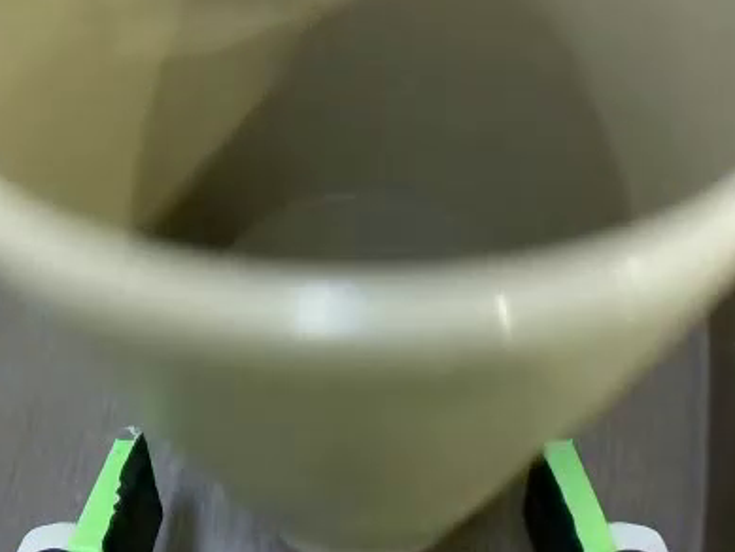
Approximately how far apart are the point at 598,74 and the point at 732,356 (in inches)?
5.47

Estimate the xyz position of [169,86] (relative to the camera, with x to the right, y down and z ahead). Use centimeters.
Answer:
(-3.2, -3.1, 10.6)

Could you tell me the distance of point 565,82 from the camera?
0.105m

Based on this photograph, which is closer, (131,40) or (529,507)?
(131,40)

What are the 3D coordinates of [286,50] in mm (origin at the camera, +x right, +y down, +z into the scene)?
(-14, -40, 117)

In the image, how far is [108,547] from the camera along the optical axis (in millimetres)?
112

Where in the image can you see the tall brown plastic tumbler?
(344,377)

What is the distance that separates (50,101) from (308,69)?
2.15 inches

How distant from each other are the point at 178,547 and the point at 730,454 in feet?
0.531

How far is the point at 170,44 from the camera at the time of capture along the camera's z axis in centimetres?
10.0

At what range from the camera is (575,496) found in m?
0.122

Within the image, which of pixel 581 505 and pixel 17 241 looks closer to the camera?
pixel 17 241

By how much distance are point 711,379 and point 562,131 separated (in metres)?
0.130

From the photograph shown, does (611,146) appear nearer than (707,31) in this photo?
No

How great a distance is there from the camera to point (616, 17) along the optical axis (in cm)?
8.8

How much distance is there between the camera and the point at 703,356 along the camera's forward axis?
0.204 meters

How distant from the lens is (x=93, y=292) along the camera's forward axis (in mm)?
53

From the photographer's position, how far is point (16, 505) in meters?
0.179
